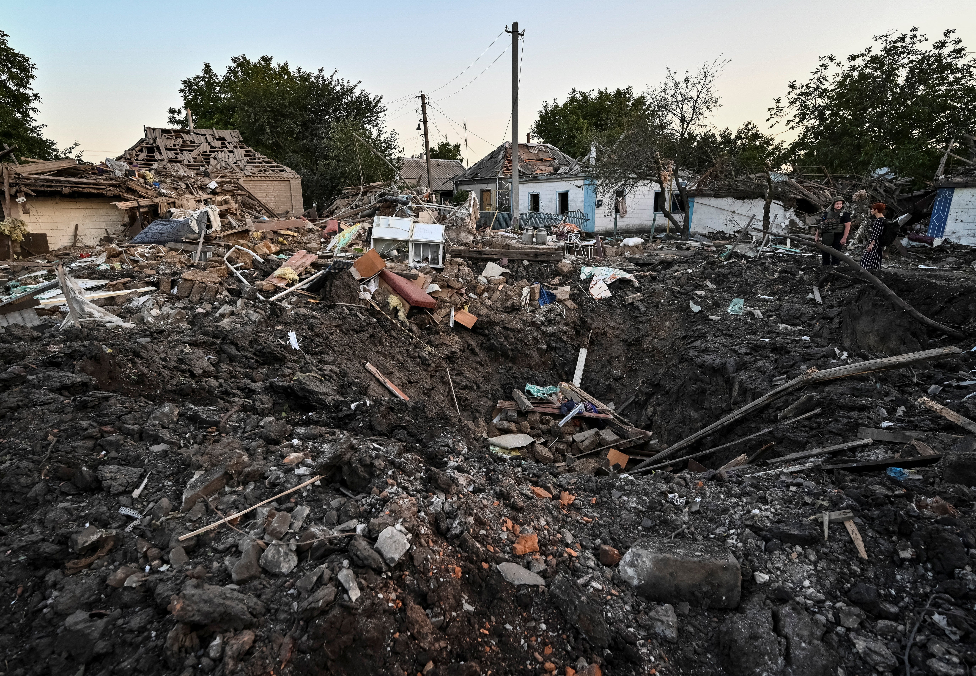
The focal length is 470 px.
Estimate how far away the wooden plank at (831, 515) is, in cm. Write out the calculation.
Opposite edges: (808, 519), (852, 512)
Actual size ≈ 28.4 cm
Apparent size = √((852 − 808)² + (519 − 512)²) = 45 px
Distance = focal length × actual size / apparent size = 470 × 28.4 / 45 = 296.6 cm
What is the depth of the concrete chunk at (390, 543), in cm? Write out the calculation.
Opposite edges: (404, 534), (384, 559)
Actual size ≈ 17.6 cm
Apparent size = √((404 − 384)² + (559 − 534)²) = 32 px
Distance = focal length × actual size / apparent size = 470 × 17.6 / 32 = 258.5 cm
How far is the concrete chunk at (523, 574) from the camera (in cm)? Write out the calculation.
Opposite edges: (499, 563), (543, 585)
Actual size ≈ 28.0 cm
Apparent size = √((543 − 499)² + (585 − 563)²) = 49 px
Distance = focal length × actual size / apparent size = 470 × 28.0 / 49 = 268.6 cm
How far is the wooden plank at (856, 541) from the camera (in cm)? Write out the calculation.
Opposite edges: (847, 520), (867, 559)
Actual size ≈ 26.7 cm
Apparent size = √((867 − 847)² + (559 − 520)²) = 44 px
Distance = focal length × actual size / apparent size = 470 × 26.7 / 44 = 285.2 cm
